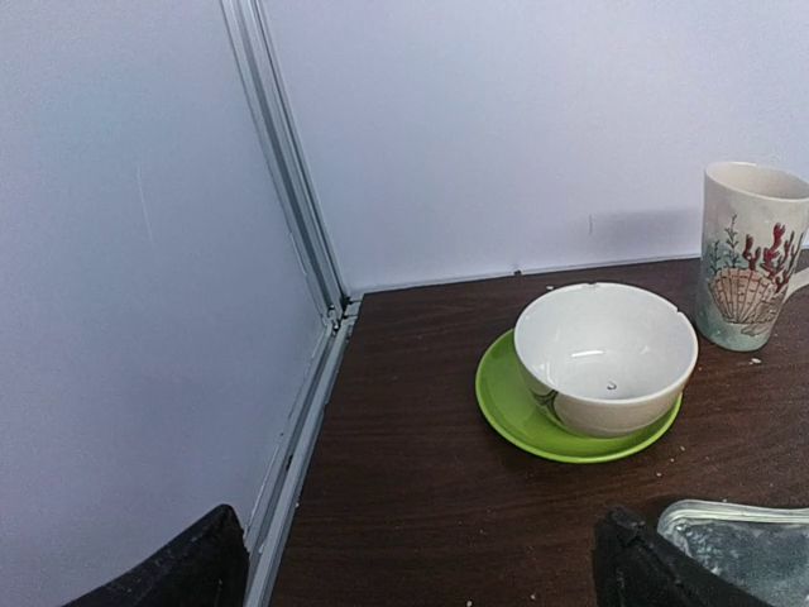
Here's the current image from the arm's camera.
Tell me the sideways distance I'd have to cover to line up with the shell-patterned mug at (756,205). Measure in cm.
right: 22.7 centimeters

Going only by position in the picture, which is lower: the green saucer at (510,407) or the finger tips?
the finger tips

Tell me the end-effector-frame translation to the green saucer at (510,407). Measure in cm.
right: 6.3 centimeters; down: 8.7 centimeters; forward: 17.0 centimeters

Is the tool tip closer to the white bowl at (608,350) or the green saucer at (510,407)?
the green saucer

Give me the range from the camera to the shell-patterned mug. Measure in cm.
21.6 centimeters

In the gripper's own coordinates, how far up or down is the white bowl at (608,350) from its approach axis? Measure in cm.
down: 5.6 centimeters

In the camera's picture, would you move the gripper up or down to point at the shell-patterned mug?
up

